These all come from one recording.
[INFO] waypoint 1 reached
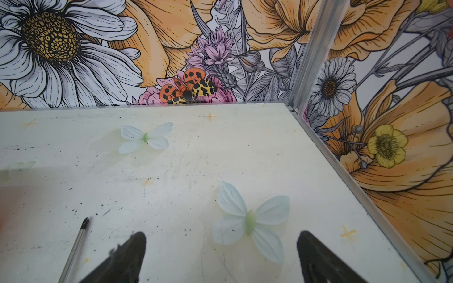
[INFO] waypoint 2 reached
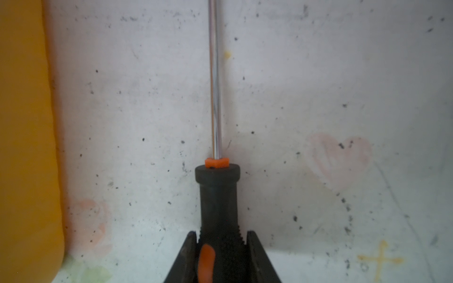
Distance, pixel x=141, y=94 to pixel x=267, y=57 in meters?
0.079m

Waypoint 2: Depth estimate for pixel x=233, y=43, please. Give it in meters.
0.092m

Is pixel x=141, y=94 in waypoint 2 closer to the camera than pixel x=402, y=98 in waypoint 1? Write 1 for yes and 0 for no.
1

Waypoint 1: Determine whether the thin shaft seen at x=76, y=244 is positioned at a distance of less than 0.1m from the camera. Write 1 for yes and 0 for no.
0

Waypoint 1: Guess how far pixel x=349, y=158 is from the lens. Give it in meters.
0.324m

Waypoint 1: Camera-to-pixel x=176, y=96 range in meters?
0.429m

